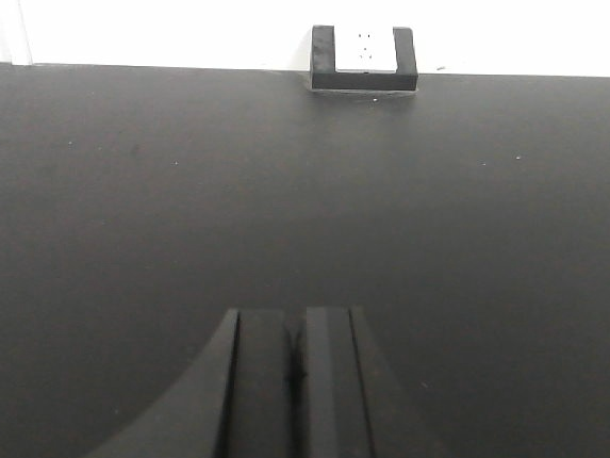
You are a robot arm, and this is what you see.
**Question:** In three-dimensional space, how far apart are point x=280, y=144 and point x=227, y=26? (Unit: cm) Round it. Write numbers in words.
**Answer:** twenty-nine centimetres

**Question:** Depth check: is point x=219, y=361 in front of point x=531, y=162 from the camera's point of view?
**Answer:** yes

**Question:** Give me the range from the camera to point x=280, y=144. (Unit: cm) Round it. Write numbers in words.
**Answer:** fifty-seven centimetres

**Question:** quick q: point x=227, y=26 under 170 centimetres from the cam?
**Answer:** yes

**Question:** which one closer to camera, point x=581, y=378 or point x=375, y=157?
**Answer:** point x=581, y=378

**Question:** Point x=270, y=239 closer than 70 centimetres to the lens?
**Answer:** yes

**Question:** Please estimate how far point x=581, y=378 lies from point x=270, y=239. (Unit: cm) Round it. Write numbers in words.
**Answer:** twenty-three centimetres

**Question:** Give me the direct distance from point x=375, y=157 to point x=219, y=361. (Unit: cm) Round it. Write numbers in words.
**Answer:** forty-seven centimetres

